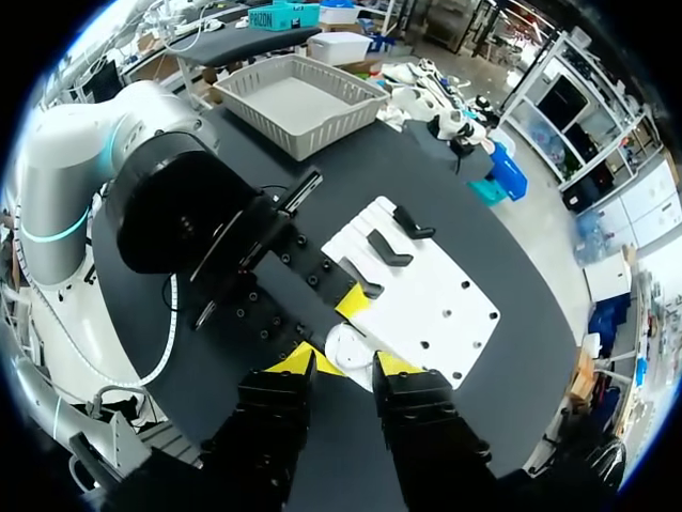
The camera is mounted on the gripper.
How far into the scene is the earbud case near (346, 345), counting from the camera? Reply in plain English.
Close to 11.7 centimeters.
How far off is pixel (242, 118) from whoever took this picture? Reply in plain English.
It's roughly 40.7 centimeters from the lens.
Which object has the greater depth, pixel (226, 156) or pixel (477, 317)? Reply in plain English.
Pixel (226, 156), it's more distant.
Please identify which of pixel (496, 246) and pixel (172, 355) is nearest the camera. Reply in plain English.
Pixel (172, 355) is closer to the camera.
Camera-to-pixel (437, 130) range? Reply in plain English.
Somewhere near 62.9 centimeters.
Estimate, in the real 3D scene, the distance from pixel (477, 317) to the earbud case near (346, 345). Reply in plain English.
They're about 29.5 centimeters apart.
